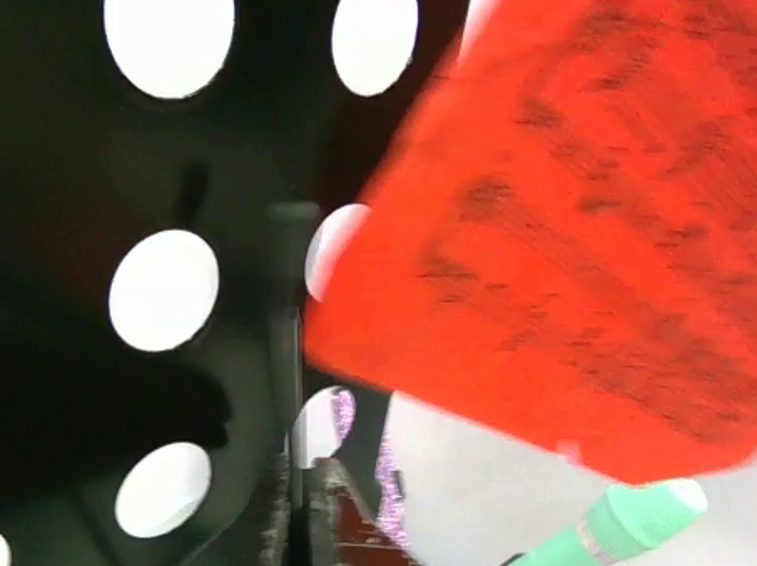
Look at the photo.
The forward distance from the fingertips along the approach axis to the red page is 38 millimeters.
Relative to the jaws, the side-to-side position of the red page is 60 millimeters to the right.
